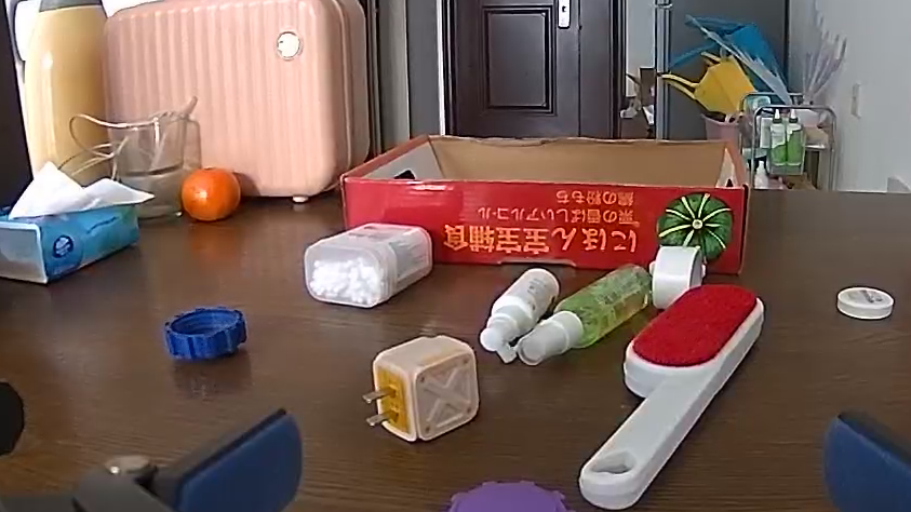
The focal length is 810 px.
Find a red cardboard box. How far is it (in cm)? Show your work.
Pixel: (487, 200)
Edge pixels: (341, 195), (747, 207)
Size in the image = sqrt((747 - 341)**2 + (207 - 195)**2) = 406 px
Actual size ~ 32.3 cm
Distance from the camera = focal length * actual size / size in the image = 810 * 32.3 / 406 = 64.4 cm
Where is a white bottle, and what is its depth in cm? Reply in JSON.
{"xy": [536, 287], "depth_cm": 52.3}
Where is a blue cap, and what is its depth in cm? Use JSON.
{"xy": [212, 332], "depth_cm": 46.1}
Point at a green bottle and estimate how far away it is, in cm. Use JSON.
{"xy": [614, 297], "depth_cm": 50.4}
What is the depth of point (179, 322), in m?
0.472
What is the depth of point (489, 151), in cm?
84.5
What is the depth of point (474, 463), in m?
0.361
